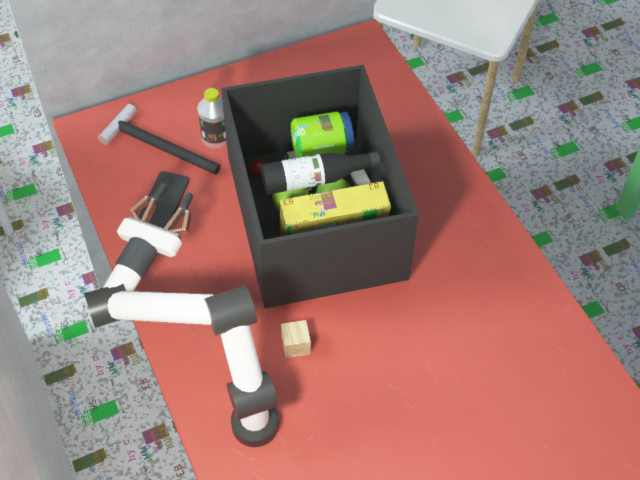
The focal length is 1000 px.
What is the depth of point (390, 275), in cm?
199.2
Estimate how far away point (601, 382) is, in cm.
189.3
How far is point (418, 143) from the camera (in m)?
2.236
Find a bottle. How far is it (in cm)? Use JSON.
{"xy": [212, 119], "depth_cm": 214.7}
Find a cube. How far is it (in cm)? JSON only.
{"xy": [295, 339], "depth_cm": 188.6}
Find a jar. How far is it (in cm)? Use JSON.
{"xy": [322, 134], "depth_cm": 204.0}
